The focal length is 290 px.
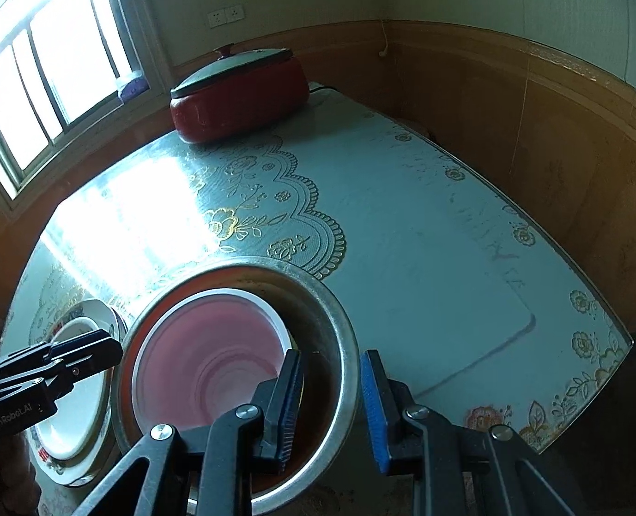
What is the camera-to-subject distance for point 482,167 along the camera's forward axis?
1070 millimetres

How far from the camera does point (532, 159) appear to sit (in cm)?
78.4

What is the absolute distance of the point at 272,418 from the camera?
0.241 feet

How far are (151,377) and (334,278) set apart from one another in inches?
6.87

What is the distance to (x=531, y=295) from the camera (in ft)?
0.660

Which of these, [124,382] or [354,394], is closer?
[354,394]

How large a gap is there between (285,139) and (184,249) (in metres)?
0.276

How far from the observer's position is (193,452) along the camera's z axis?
6.0 cm

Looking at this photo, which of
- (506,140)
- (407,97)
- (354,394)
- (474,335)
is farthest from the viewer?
(407,97)

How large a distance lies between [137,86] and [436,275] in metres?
1.534

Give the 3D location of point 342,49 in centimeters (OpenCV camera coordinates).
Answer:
(10.9, -111.6, 120.3)

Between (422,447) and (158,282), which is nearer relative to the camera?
(422,447)

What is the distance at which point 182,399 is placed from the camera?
0.175 metres

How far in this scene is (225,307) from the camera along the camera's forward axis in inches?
7.34

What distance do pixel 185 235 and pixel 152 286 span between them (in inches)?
3.25

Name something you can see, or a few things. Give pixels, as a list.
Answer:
- window (56,94)

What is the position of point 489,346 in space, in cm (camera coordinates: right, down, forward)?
(13.3, 6.7, 18.3)

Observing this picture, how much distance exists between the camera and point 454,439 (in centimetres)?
5.9
